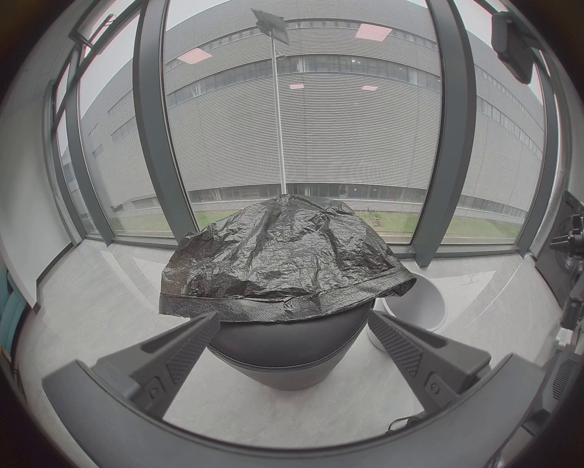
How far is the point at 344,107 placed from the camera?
1.733ft

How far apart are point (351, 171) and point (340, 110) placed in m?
0.276

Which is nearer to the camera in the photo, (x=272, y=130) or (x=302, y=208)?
(x=302, y=208)

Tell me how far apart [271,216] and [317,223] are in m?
0.086

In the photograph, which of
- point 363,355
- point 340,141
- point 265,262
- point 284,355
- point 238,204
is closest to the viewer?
point 284,355

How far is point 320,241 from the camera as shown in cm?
24.1

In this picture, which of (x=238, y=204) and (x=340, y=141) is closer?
(x=340, y=141)

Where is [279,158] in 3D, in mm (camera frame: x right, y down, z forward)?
(-58, -352, 687)

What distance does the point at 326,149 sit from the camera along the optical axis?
636mm

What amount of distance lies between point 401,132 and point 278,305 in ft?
2.701

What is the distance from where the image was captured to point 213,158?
2.344 ft

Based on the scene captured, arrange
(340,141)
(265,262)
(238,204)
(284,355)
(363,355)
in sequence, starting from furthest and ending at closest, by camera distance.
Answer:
(238,204) → (340,141) → (363,355) → (265,262) → (284,355)

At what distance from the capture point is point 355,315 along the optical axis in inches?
6.54

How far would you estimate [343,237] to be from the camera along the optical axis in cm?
23.8

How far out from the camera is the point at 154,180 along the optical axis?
647 mm

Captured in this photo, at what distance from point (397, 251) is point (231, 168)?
3.331 feet

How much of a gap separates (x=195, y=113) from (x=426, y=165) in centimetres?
117.4

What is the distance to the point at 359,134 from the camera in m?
0.580

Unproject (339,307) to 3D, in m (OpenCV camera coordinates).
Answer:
(0.055, 0.083, 0.166)

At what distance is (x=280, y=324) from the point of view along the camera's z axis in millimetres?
156

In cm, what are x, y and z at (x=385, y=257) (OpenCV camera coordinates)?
(14.0, 3.5, 21.3)

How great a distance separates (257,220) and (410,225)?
0.895 m
